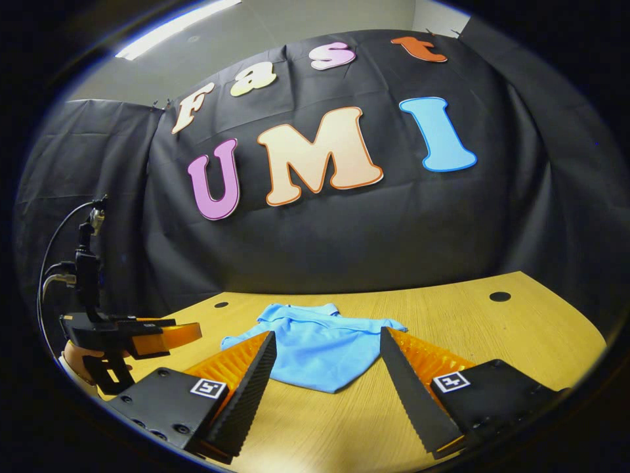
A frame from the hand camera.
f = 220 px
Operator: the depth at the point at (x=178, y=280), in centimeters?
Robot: 79.7 cm
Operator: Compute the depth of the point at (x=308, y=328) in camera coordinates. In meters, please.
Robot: 0.399 m
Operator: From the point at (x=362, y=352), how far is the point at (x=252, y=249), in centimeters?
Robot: 51.6 cm
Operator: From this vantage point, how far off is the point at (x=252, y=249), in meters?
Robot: 0.687 m
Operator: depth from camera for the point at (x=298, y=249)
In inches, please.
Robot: 25.0 in
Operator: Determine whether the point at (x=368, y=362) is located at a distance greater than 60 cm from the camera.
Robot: Nope
